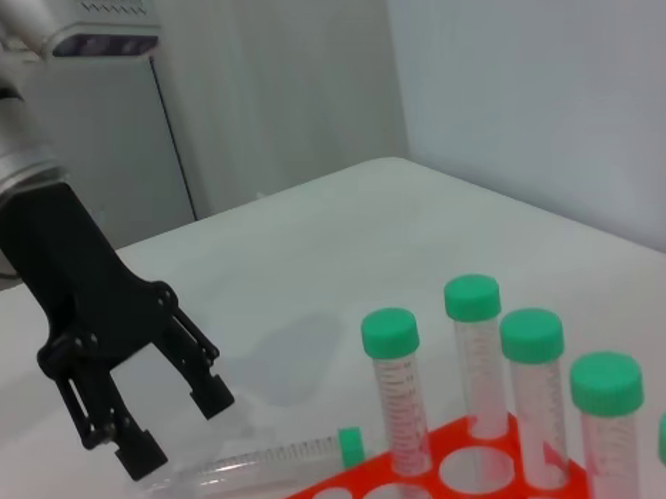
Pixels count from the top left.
<question>Quick one: depth of point (305, 130)?</question>
<answer>The depth is 1097 millimeters.</answer>
<question>What's the depth of point (549, 320) in this frame?</question>
<answer>Estimated at 284 millimeters.</answer>
<question>Give the depth of point (429, 200) relative to the camera.</question>
<answer>720 millimeters, roughly.</answer>
<question>If I'm looking through this camera, how far away is point (283, 263)?</question>
<answer>The depth is 652 millimeters.</answer>
<question>what is distance of point (321, 474) to the camera</question>
<answer>Approximately 422 millimeters.</answer>
<question>Taking depth into account, what's the distance between point (549, 320) and point (305, 130)?</question>
<answer>Somewhere around 839 millimeters.</answer>
<question>So is point (474, 385) further from the camera than 260 millimeters, would you say?</question>
<answer>yes</answer>
<question>If you stretched a string from point (474, 385) straight to point (283, 263), how long would it be?</question>
<answer>Approximately 339 millimeters.</answer>
